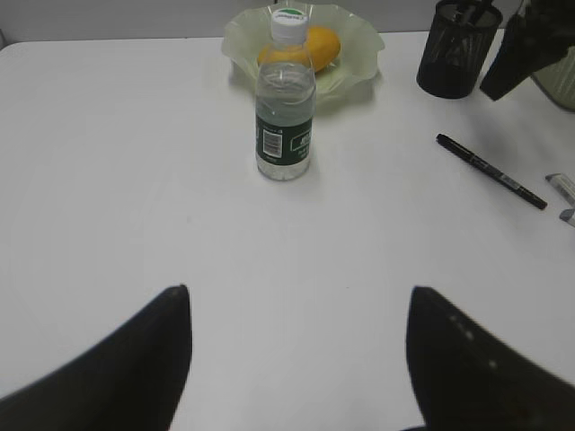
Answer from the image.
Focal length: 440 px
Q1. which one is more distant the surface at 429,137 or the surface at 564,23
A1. The surface at 429,137

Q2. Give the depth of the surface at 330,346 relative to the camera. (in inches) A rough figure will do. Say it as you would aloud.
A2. Fourteen inches

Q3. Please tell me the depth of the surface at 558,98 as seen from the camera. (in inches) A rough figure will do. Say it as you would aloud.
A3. Twenty-three inches

